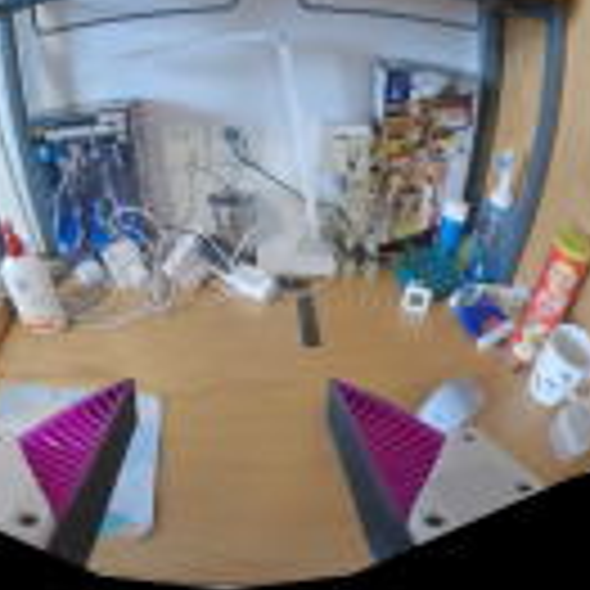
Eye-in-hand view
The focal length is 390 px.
Prompt: Distance of the red cap at pixel [11, 240] from camera < 30 centimeters?
Response: no

Prompt: Where along the depth axis is the orange container at pixel [556, 281], counting from the camera? [centimetres]
Response: 45.3 centimeters

Prompt: which is nearer, the pale flat rectangular mat at pixel [137, 470] or pixel [313, 191]
Response: the pale flat rectangular mat at pixel [137, 470]

